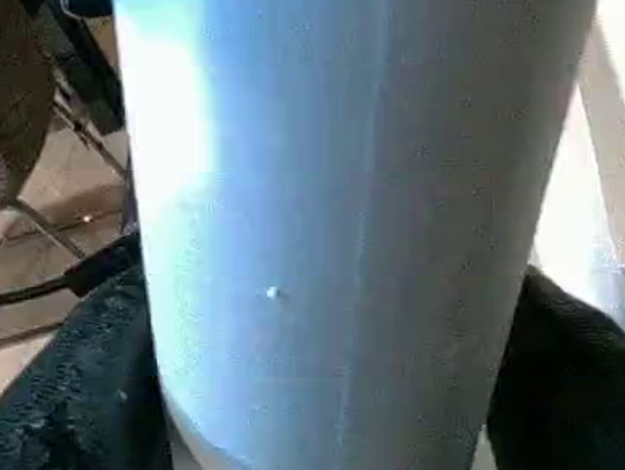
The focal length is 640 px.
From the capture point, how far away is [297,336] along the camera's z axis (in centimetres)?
6.2

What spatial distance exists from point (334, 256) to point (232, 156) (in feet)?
0.04

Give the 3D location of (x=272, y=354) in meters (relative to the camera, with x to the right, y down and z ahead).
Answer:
(-0.004, 0.012, 0.063)

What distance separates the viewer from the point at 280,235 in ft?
0.18

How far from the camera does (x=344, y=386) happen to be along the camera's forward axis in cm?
6.5

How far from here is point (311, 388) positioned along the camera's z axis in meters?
0.07

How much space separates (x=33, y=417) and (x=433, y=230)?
0.05 m

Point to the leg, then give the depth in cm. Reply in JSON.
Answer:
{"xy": [353, 161], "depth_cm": 5.2}

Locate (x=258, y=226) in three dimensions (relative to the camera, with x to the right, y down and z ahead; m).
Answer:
(-0.005, -0.001, 0.056)

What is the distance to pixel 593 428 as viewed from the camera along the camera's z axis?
0.234 feet

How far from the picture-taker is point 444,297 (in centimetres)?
6.1

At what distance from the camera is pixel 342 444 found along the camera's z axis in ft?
0.23

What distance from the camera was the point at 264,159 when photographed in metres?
0.05

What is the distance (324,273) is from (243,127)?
15 mm
